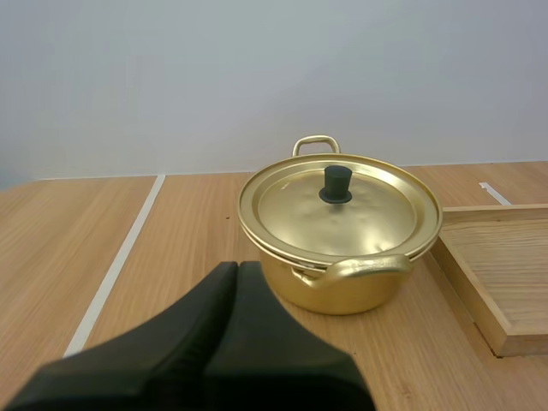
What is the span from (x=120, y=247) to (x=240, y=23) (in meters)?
0.289

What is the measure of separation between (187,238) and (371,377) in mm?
231

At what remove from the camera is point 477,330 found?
26.0 cm

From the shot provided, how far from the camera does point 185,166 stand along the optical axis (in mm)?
488

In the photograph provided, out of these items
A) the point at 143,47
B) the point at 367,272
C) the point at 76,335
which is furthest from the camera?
the point at 143,47

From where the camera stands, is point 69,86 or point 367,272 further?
point 69,86

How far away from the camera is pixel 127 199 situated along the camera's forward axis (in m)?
0.439

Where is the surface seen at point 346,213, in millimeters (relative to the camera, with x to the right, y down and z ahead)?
(53, 7, 266)

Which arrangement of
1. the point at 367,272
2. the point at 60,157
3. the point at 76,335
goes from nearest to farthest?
1. the point at 367,272
2. the point at 76,335
3. the point at 60,157

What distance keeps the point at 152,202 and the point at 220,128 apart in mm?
134

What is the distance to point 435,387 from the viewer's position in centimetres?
22.2

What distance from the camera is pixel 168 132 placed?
0.459 meters

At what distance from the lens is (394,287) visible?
261 mm

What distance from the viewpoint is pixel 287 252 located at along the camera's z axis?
9.27 inches

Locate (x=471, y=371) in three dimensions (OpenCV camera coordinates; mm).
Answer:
(134, 117, 231)

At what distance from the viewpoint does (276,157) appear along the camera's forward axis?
19.15 inches

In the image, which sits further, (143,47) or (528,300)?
(143,47)

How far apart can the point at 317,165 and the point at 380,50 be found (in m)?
0.186

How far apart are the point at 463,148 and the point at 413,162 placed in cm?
7.4

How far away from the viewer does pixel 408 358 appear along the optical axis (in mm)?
241

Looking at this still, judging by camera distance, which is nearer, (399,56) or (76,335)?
(76,335)

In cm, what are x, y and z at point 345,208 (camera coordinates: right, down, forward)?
(5.3, 0.3, 27.1)

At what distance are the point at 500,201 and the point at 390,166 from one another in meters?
0.188
